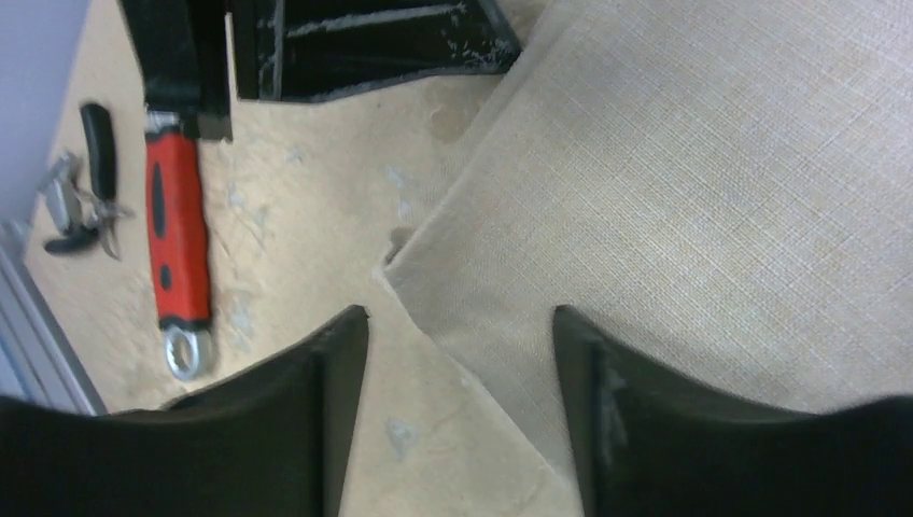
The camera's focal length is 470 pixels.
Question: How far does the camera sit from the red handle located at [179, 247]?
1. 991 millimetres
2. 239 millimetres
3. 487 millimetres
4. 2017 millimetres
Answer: 2. 239 millimetres

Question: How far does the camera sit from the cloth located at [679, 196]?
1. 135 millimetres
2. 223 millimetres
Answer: 1. 135 millimetres

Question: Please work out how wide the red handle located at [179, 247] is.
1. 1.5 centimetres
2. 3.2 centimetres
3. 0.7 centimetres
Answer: 2. 3.2 centimetres

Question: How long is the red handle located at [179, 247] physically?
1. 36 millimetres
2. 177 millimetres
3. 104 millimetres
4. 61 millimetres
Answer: 3. 104 millimetres

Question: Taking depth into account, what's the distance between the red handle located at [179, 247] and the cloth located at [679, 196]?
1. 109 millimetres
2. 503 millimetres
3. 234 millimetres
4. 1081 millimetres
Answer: 3. 234 millimetres

